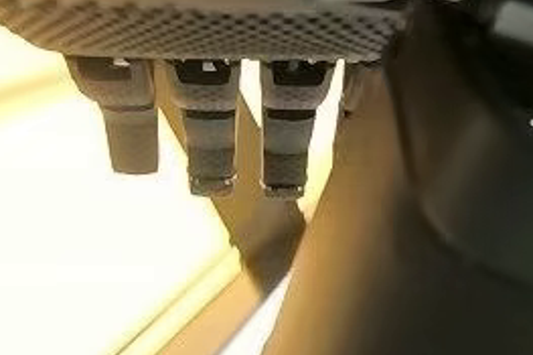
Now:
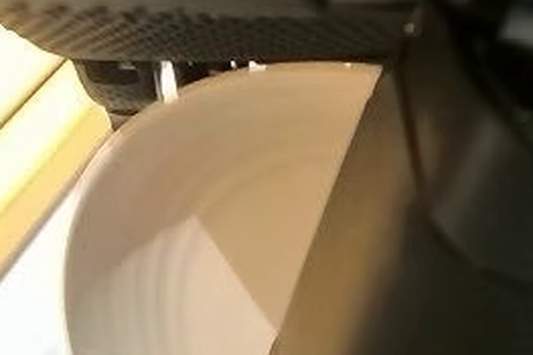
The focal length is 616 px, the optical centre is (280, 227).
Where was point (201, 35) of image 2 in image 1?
on the gripper
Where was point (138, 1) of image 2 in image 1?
on the gripper
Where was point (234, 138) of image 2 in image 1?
out of view
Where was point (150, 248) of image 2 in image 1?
out of view
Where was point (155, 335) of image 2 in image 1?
out of view
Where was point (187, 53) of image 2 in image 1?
on the gripper
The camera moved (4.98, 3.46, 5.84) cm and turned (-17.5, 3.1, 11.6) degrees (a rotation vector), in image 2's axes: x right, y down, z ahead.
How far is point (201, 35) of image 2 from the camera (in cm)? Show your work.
Same point in image 1: it moves with the camera, so can't triangulate
Depth by eye: about 7.3 cm
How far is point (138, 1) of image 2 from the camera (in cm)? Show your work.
Same point in image 1: it moves with the camera, so can't triangulate
Depth by eye: about 6.4 cm
